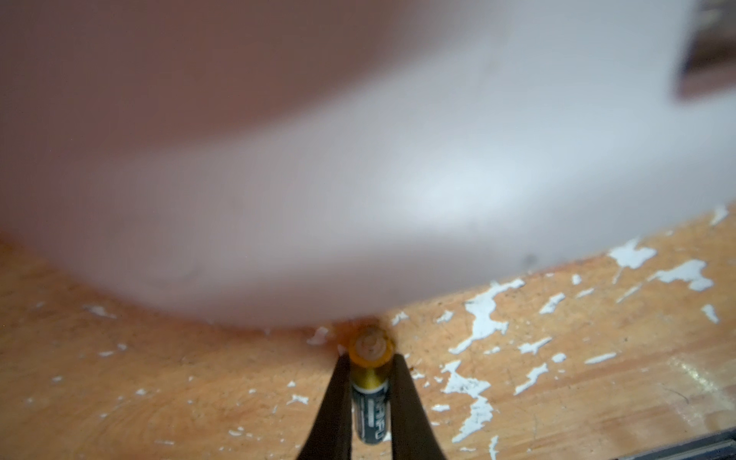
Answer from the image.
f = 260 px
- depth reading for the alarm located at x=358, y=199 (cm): 6.4
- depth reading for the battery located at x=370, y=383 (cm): 8.3
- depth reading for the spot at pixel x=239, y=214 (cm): 6.2
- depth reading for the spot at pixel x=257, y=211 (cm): 6.2
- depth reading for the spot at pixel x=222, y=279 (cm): 7.1
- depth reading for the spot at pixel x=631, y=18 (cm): 5.3
